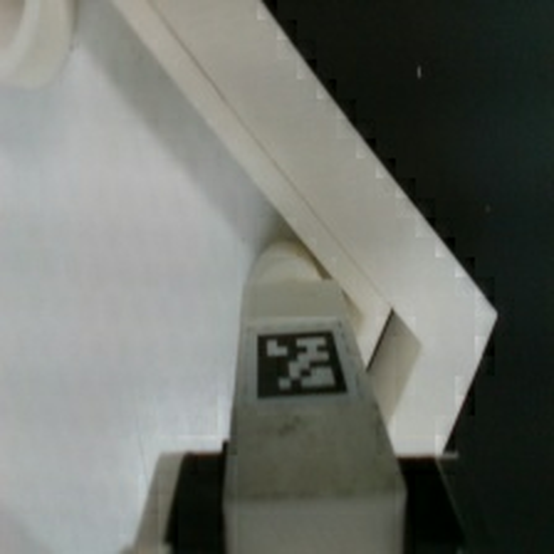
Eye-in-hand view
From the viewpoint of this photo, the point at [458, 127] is 0.158m away.
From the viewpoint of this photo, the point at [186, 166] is 0.151m away.
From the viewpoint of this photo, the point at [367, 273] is 0.133m away.
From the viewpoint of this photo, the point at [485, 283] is 0.165m away.
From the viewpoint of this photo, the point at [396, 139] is 0.156m away.
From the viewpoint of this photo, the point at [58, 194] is 0.149m away.
